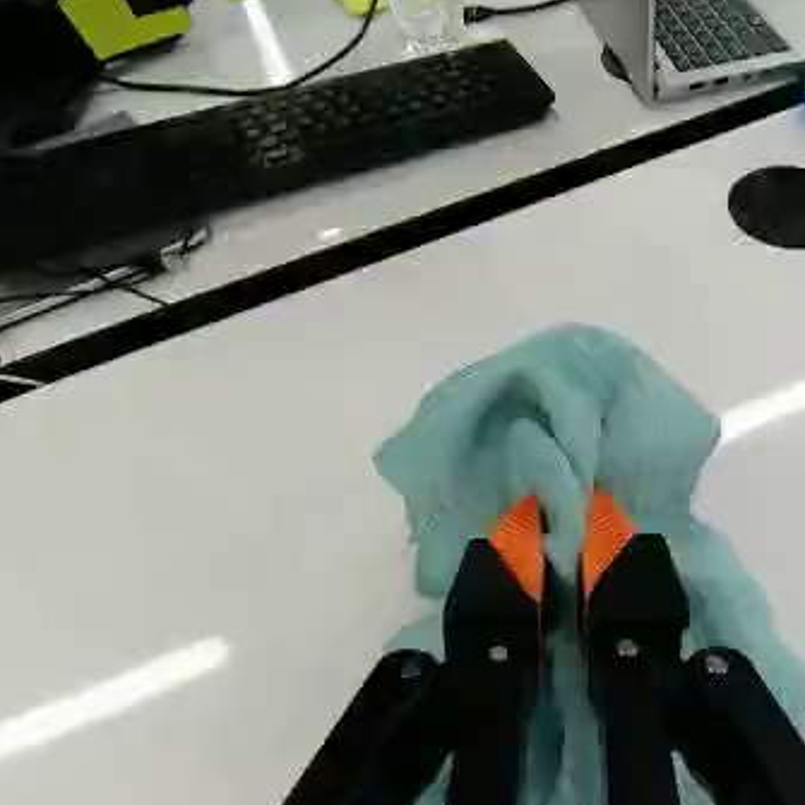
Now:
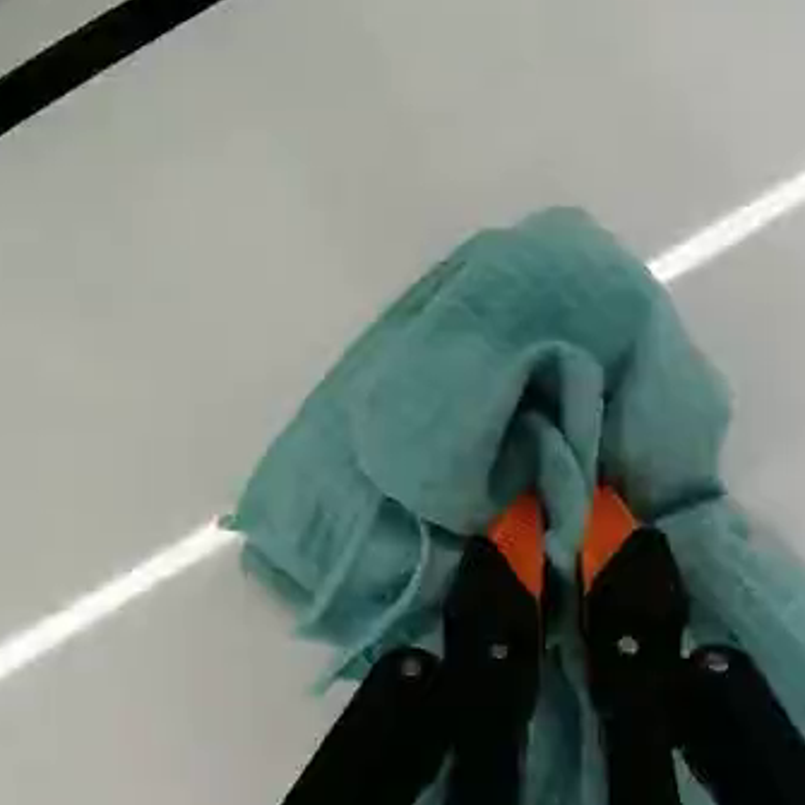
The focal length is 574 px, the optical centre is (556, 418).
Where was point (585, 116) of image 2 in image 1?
[681, 346]
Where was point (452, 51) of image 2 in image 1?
[592, 293]
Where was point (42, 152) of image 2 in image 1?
[293, 320]
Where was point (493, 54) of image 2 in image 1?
[620, 298]
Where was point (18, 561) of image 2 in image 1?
[229, 611]
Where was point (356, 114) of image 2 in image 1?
[522, 325]
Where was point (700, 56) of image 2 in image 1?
[761, 317]
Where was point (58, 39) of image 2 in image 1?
[317, 248]
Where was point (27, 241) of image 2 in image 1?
[274, 378]
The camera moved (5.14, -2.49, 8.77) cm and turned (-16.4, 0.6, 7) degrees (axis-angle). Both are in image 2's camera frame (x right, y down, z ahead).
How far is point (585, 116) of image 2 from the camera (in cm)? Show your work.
In image 1: (681, 346)
Lens distortion: small
Without the rotation = (681, 346) rotated by (16.4, -0.6, -7) degrees = (664, 152)
Parallax in x = 664 - 585 = 79 px
Pixels from centre = 664 - 556 = 108 px
Depth = (focal length * move right - pixels from centre * move ahead) / parallax = (574 * 5.14 - 108 * 8.77) / 79 = (2950.36 - 947.16) / 79 = 2003.2 / 79 = 25.4 cm
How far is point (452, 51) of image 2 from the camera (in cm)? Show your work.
In image 1: (592, 293)
Lens distortion: small
Without the rotation = (592, 293) rotated by (16.4, -0.6, -7) degrees = (562, 101)
Parallax in x = 562 - 452 = 110 px
Pixels from centre = 562 - 556 = 6 px
Depth = (focal length * move right - pixels from centre * move ahead) / parallax = (574 * 5.14 - 6 * 8.77) / 110 = (2950.36 - 52.62) / 110 = 2897.74 / 110 = 26.3 cm
